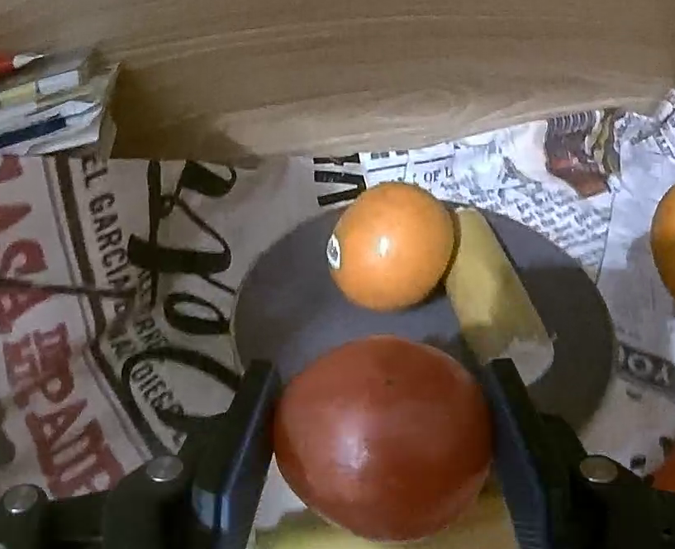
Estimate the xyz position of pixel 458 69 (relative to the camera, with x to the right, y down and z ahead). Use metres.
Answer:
(0.089, -0.152, 0.349)

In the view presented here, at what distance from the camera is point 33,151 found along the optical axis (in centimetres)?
18.6

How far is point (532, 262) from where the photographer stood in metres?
0.29

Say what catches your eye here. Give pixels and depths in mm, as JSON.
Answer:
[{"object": "tomato", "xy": [381, 437], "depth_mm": 98}]

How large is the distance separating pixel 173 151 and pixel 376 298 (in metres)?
0.18

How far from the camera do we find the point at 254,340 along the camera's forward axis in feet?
0.80

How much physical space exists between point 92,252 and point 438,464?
0.621ft

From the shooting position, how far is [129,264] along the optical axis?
23.9 cm

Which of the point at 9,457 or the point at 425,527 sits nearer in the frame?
the point at 425,527

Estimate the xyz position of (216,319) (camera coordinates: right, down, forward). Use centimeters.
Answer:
(-6.9, 2.6, 28.5)

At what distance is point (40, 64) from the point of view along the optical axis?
24.1 cm

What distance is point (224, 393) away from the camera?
236 mm

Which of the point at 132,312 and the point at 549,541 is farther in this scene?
the point at 132,312

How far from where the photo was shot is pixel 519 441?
3.54 inches

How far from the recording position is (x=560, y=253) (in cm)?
28.4

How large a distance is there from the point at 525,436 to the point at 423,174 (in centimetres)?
31.3

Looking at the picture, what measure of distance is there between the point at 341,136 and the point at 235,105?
0.268 ft

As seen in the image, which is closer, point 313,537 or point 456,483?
point 456,483
